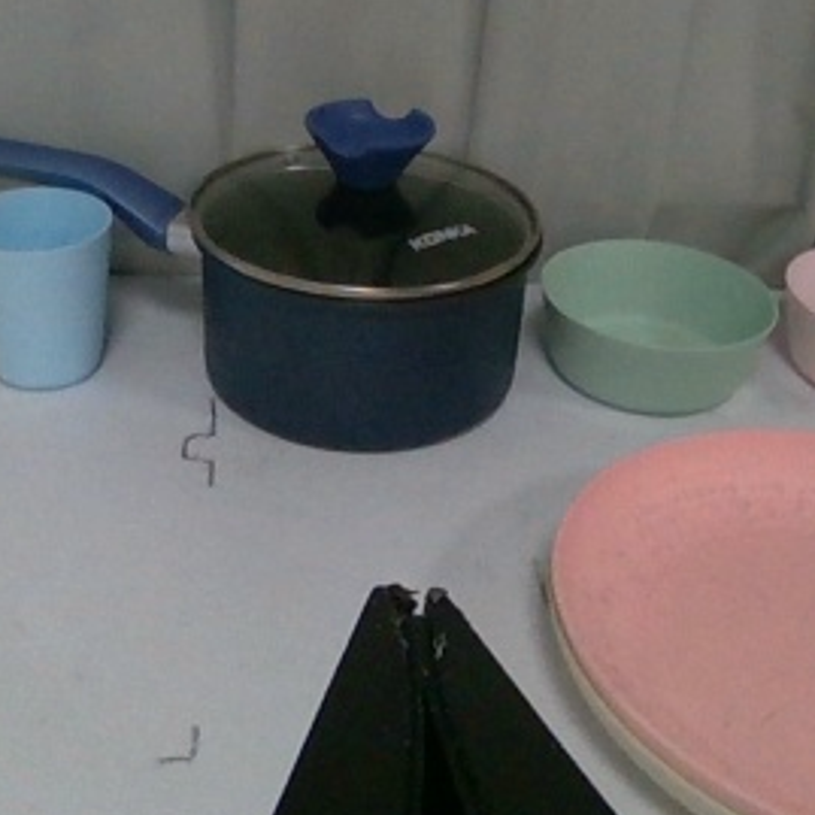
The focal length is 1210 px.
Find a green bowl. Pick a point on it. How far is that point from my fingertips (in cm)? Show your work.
Where the fingertips would meet: pixel (382, 597), depth: about 10.2 cm
Green bowl: pixel (683, 355), depth: about 57.0 cm
Forward = object depth - fingertip depth = 57.0 - 10.2 = 46.8 cm
Right of the fingertips: about 18.3 cm
Down from the fingertips: about -1.5 cm
Distance = sqrt(forward^2 + right^2 + down^2) = sqrt(46.8^2 + 18.3^2 + (-1.5)^2) = 50.3 cm
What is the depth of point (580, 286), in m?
0.67
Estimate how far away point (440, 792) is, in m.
0.08
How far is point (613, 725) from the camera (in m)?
0.40
